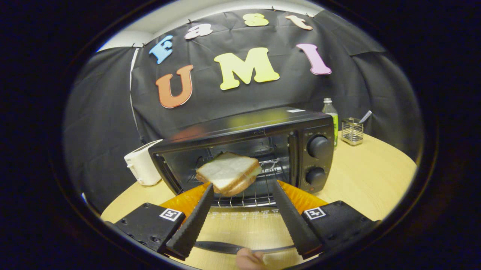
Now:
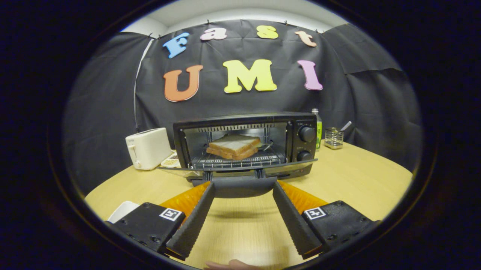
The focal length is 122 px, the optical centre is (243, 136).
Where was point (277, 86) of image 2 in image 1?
[280, 74]
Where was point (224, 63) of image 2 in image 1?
[215, 59]
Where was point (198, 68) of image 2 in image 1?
[188, 69]
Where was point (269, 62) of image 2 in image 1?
[266, 49]
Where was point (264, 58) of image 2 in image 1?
[258, 46]
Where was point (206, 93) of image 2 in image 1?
[201, 94]
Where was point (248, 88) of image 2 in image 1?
[247, 81]
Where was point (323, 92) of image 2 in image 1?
[332, 76]
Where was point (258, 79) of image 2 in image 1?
[256, 69]
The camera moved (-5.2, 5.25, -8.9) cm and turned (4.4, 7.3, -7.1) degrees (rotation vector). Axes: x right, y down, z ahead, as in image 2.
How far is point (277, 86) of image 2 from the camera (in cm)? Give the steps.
Same point in image 1: (280, 74)
Lens distortion: too large to triangulate
Depth ≈ 75.3 cm
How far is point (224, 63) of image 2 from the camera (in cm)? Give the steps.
Same point in image 1: (215, 59)
Lens distortion: too large to triangulate
Depth ≈ 71.2 cm
